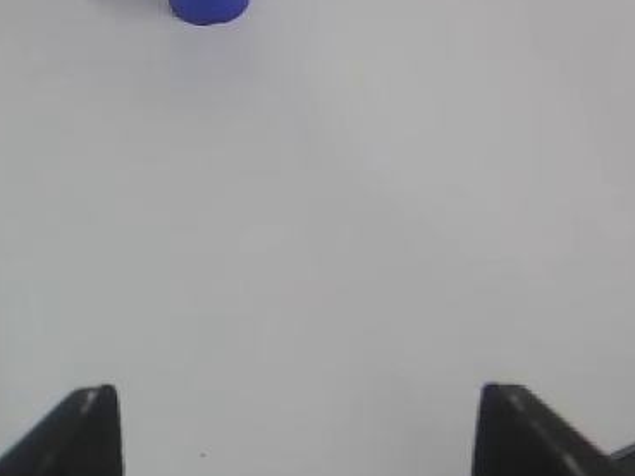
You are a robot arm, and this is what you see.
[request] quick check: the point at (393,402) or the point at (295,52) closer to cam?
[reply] Pretty sure it's the point at (393,402).
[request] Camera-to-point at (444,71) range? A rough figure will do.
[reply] Somewhere near 19 inches.
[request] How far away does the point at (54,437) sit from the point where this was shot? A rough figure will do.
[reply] Around 4 inches.
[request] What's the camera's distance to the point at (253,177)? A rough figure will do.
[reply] I'd say 17 inches.
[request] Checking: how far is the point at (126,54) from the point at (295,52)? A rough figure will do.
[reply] Estimated: 4 inches.
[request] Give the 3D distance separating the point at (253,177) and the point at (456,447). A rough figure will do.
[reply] Around 7 inches.
